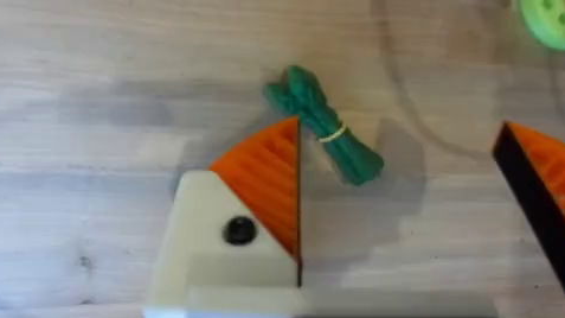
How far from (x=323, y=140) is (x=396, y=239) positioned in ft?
0.333

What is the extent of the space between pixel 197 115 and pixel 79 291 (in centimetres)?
13.2

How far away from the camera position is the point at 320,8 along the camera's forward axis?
31.0 centimetres

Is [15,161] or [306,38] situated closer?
[15,161]

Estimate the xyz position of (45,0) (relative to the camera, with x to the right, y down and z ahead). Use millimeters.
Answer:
(-148, -99, 270)

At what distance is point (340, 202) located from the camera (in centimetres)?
31.3

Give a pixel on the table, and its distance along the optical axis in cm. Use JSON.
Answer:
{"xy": [62, 65], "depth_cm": 27.3}

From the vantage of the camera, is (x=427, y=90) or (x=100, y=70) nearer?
(x=100, y=70)

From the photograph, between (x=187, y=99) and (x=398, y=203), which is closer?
(x=187, y=99)

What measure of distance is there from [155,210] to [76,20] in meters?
0.131

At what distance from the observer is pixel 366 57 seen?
1.043ft

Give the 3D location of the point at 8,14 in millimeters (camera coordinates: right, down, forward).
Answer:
(-168, -88, 266)

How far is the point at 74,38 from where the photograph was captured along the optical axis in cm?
27.4

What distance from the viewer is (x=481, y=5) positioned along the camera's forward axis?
0.342 metres

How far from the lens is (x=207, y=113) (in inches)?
11.49

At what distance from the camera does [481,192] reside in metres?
0.340

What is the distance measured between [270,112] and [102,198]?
0.123 meters

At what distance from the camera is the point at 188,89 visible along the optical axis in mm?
289
